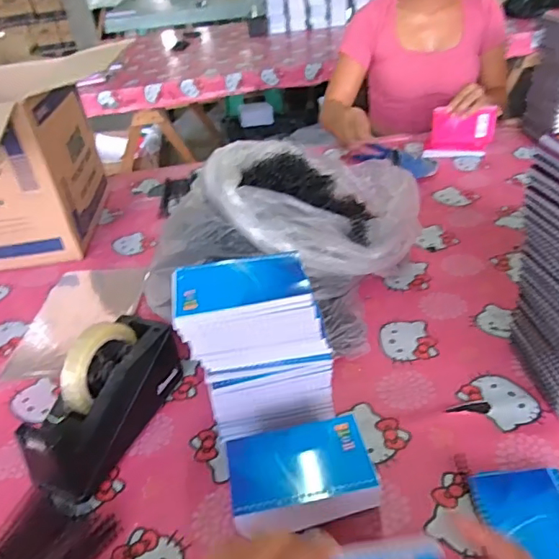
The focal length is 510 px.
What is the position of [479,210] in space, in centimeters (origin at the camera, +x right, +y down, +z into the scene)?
(37.8, -13.0, 96.5)

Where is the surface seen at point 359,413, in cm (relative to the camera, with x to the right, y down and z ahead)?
(9.5, 15.9, 60.6)

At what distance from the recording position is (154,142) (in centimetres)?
274.9

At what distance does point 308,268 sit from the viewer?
25.15 inches

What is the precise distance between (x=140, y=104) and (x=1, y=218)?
1386 mm

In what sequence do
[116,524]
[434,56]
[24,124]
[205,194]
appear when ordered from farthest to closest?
[434,56]
[24,124]
[205,194]
[116,524]

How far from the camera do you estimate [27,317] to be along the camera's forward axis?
832 millimetres

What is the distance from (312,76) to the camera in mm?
2188

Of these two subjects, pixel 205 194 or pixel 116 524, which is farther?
pixel 205 194

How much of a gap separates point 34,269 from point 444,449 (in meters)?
0.77

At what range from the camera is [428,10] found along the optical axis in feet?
4.13

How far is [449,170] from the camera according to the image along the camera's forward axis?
114.9 centimetres

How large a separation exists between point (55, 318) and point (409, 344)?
0.56 meters

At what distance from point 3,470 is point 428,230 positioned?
755 millimetres

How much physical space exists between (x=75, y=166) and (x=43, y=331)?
1.172 ft

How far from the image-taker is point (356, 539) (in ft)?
1.62

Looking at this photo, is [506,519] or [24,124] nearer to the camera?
[506,519]

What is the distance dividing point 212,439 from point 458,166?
0.87 meters

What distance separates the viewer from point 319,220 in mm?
675

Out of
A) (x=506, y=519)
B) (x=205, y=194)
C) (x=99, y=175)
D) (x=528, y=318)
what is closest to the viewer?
(x=506, y=519)

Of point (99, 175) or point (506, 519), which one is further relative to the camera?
point (99, 175)

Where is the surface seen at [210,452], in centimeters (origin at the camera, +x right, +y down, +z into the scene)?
(-7.9, 19.8, 58.5)

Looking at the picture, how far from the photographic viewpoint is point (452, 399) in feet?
2.00
